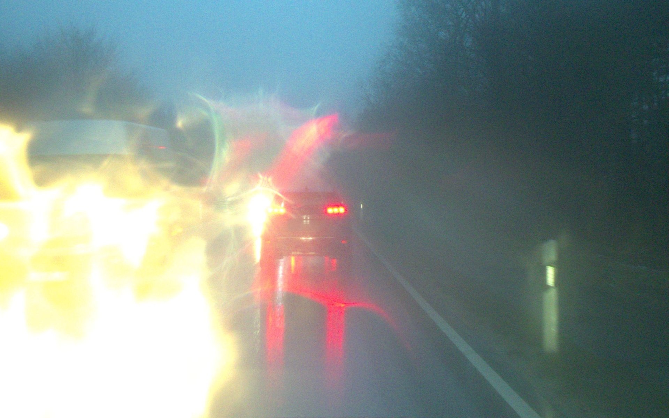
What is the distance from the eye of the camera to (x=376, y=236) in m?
21.3

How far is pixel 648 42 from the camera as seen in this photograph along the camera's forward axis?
124 ft

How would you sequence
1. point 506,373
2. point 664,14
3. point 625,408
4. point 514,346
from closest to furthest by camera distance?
1. point 625,408
2. point 506,373
3. point 514,346
4. point 664,14

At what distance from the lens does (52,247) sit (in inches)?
669

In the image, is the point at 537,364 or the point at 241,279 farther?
the point at 241,279

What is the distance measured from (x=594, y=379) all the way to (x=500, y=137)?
5211 cm

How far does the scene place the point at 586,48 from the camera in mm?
39518

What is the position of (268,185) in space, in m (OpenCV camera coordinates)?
(-1.13, -0.33, 21.34)

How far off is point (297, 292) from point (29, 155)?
548 cm

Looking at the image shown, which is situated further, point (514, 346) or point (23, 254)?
point (23, 254)

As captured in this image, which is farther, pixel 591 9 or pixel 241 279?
pixel 591 9

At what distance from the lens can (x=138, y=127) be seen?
1871 cm

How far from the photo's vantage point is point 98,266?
55.7 feet

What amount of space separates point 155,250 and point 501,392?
360 inches

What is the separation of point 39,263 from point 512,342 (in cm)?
785

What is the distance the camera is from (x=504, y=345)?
1244 centimetres

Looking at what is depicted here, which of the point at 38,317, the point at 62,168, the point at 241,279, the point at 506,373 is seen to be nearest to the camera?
the point at 506,373

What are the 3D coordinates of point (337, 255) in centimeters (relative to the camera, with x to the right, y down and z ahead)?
(9, 90, 2132)

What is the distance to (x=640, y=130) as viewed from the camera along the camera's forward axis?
38704mm

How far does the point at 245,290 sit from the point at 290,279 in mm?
845

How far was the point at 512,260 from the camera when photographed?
37.1 ft

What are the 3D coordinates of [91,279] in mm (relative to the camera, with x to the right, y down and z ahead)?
(-3413, 1049, 16927)

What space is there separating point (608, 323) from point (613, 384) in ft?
4.26
